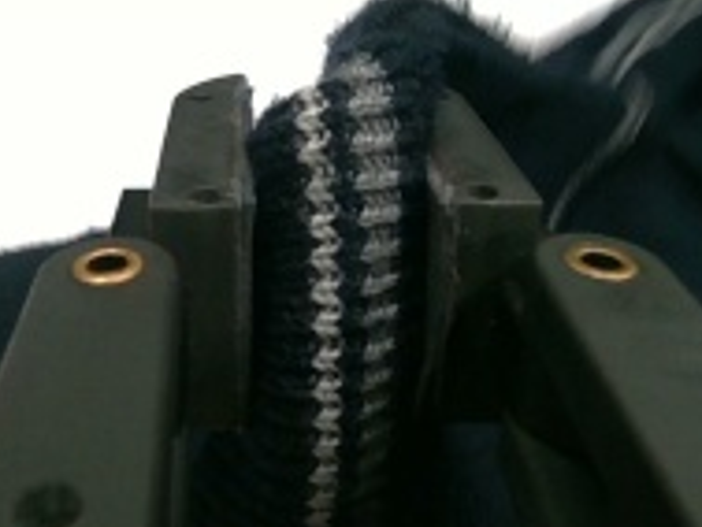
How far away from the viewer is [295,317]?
93mm

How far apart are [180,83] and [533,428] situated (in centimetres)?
22.5

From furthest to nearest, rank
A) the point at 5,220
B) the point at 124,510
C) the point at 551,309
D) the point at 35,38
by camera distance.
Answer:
the point at 35,38, the point at 5,220, the point at 551,309, the point at 124,510

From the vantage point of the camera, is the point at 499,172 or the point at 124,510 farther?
the point at 499,172

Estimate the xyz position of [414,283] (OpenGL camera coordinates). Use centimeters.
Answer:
(0.7, -0.2, -9.4)

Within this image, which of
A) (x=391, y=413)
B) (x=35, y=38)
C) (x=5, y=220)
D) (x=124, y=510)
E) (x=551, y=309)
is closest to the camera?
(x=124, y=510)

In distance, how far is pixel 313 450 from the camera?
0.096m

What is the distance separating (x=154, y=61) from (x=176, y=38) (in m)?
0.017

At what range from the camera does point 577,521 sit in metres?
0.076

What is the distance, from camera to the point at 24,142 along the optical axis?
247 mm

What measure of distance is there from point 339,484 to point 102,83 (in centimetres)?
21.3

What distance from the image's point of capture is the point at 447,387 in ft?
0.304

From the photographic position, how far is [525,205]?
0.286 ft

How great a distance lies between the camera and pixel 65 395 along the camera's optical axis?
0.059 meters

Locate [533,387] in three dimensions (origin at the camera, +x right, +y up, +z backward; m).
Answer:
(0.018, -0.012, -0.084)

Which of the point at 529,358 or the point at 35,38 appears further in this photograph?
the point at 35,38

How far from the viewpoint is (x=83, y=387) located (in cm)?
6.0

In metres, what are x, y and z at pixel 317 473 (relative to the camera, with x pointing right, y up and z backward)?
(-0.004, -0.024, -0.097)

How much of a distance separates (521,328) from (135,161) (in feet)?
0.628

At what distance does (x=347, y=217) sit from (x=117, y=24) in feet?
0.778

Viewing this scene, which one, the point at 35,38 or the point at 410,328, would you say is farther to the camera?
the point at 35,38

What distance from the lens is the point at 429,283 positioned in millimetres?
95
